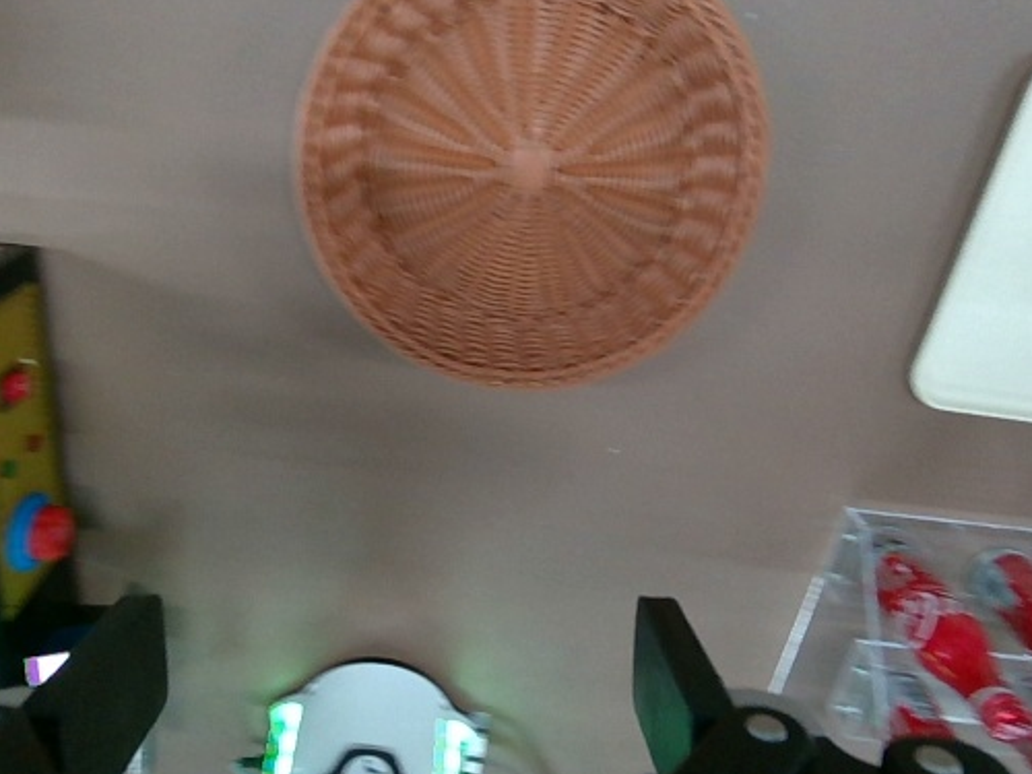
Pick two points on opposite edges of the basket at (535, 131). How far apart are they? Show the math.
True size ≈ 28.8 cm
Opposite edges: (298, 150), (764, 150)
Size in pixels = 764 - 298 = 466 px
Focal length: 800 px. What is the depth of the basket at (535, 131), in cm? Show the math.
Depth = focal length * true size / size in pixels = 800 * 28.8 / 466 = 49.4 cm
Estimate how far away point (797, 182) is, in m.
0.56
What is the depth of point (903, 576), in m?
0.62
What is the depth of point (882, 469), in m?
0.65
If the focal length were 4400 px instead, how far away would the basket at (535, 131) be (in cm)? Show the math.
Depth = focal length * true size / size in pixels = 4400 * 28.8 / 466 = 271.9 cm
